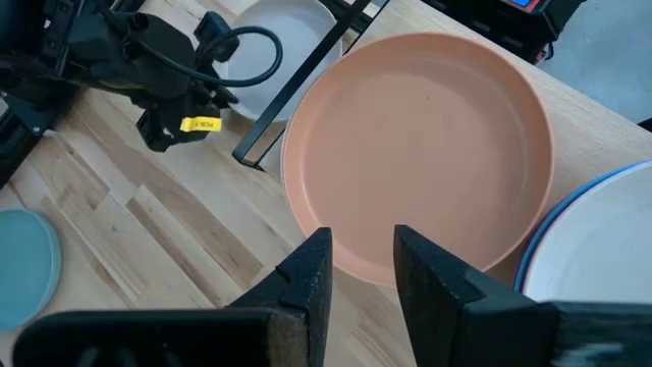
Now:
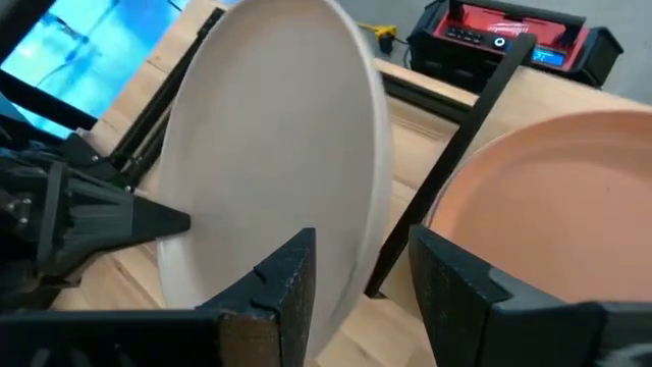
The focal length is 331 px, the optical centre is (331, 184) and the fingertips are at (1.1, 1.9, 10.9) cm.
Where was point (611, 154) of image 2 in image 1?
[438, 70]
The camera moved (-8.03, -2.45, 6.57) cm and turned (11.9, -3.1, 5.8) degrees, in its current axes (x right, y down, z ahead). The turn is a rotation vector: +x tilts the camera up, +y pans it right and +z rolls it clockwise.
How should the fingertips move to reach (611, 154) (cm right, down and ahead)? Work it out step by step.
Same point in image 1: (438, 70)
Lens distortion: small
With the camera's turn undone = (438, 70) rotated by (-11.9, 3.1, -5.8) degrees = (444, 131)
Shift in x = 444 - 611 = -167 px
Pixels from centre = 444 - 331 = 113 px
Depth = (focal length * move right - pixels from centre * move ahead) / shift = (331 * (-8.03) - 113 * 6.57) / (-167) = (-2657.93 - 742.41) / (-167) = -3400.34 / (-167) = 20.4 cm
Right of the camera ~ 17.5 cm
Down from the camera ~ -1.9 cm
From the fingertips = (right, down, depth) - fingertips = (17.5, -1.9, 20.4) - (1.1, 1.9, 10.9) = (16.4, -3.8, 9.5) cm
Between the fingers? no
